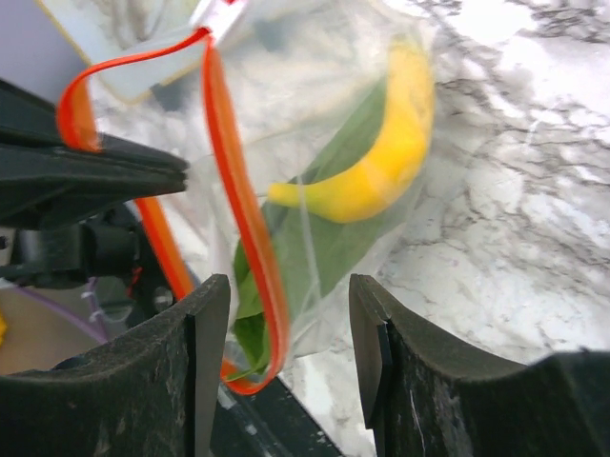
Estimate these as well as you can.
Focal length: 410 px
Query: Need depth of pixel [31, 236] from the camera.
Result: 39.0 centimetres
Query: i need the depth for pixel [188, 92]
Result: 47.8 centimetres
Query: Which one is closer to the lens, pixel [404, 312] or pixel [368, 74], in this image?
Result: pixel [404, 312]
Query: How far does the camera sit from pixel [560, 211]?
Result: 28.3 centimetres
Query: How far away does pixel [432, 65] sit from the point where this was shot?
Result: 33.2 centimetres
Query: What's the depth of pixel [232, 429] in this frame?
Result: 42.4 centimetres
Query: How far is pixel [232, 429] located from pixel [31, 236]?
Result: 27.4 centimetres
